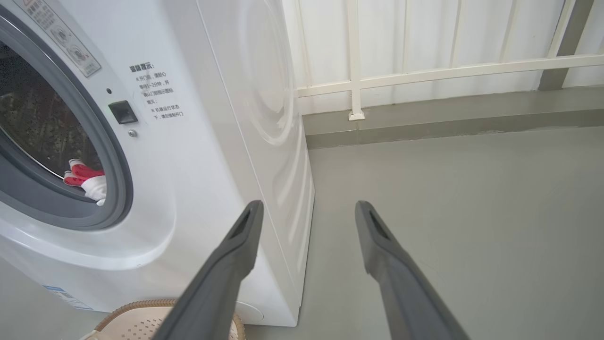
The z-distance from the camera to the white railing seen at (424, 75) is 95 cm.
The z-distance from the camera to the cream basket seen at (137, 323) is 43 cm.
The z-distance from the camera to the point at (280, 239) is 38 cm.
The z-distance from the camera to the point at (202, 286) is 6 cm.
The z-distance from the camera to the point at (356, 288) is 51 cm.
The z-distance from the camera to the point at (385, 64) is 98 cm.
